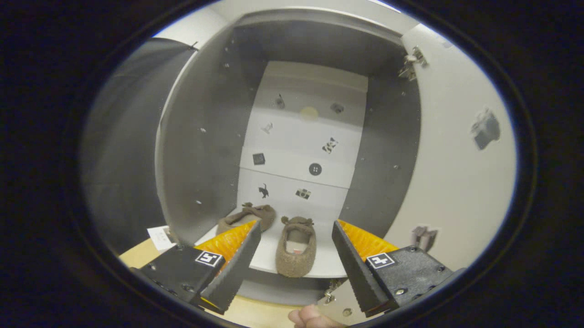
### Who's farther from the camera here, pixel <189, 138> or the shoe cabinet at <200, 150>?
the shoe cabinet at <200, 150>

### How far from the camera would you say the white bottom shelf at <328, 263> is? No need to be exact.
about 25 cm

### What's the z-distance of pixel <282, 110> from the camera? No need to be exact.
about 42 cm

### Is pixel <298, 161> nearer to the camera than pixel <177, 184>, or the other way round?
pixel <177, 184>

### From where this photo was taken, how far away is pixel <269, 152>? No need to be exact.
about 43 cm

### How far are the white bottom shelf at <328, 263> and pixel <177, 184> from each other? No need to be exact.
about 35 cm

